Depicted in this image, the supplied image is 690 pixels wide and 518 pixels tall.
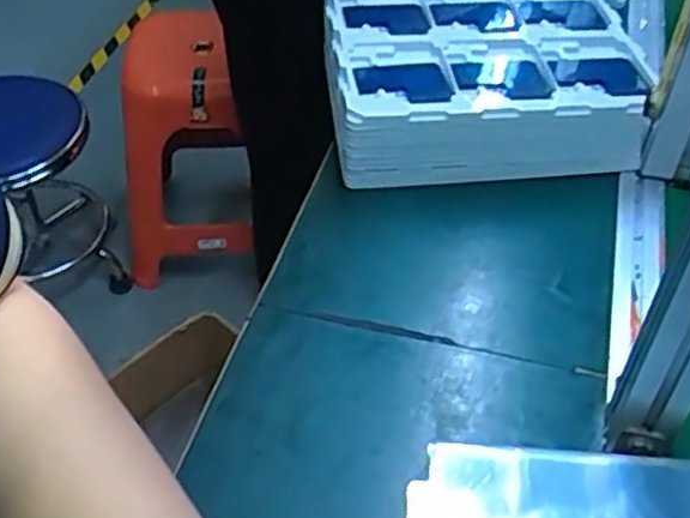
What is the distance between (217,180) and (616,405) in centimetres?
131.2

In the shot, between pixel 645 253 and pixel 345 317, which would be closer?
pixel 345 317

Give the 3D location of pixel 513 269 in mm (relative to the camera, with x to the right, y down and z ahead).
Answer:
(148, 9, 705)

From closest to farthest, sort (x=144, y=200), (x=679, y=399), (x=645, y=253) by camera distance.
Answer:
1. (x=679, y=399)
2. (x=645, y=253)
3. (x=144, y=200)

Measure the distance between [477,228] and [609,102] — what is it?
0.577 feet

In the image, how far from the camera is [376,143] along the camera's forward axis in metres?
0.76

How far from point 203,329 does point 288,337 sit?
0.50 meters

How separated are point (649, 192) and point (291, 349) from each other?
37.6 centimetres

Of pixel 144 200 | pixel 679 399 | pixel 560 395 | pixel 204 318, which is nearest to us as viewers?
pixel 679 399

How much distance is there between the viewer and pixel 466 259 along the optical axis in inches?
28.14

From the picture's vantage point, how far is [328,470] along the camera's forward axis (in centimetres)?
58.0

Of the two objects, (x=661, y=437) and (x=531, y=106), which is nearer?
(x=661, y=437)

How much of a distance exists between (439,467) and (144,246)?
115.3 cm

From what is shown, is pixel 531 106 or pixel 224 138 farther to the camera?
pixel 224 138

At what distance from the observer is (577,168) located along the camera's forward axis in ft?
2.61

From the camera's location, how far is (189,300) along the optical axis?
1615 mm

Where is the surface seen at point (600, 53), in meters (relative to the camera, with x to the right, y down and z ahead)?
(0.266, -0.214, 0.841)

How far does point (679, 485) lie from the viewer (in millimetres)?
517

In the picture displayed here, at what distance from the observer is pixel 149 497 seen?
0.26 metres

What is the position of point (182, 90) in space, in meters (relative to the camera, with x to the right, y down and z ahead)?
(-0.286, -0.296, 1.394)

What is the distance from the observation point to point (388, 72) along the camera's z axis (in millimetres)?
812

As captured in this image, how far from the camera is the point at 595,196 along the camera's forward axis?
0.79 metres

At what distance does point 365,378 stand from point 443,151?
255 mm
